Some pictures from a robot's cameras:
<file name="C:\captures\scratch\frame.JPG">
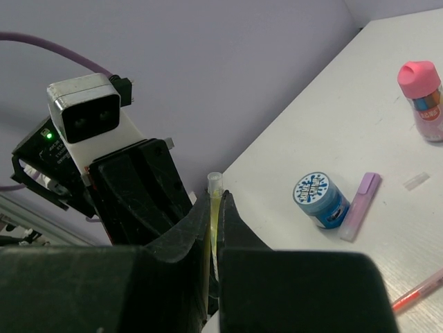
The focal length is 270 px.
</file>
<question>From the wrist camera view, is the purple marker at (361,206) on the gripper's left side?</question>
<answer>No.</answer>
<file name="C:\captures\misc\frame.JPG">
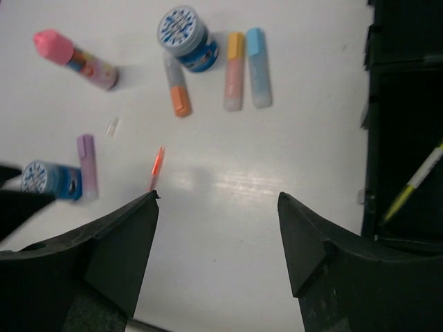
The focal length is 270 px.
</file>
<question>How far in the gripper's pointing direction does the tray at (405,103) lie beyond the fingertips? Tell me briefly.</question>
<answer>6.7 in in the pointing direction.</answer>
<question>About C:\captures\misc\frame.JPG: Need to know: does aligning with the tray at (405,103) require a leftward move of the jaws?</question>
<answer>No.</answer>
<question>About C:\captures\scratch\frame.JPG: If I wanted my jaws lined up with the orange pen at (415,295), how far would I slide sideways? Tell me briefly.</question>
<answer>Maybe 8.5 in right.</answer>
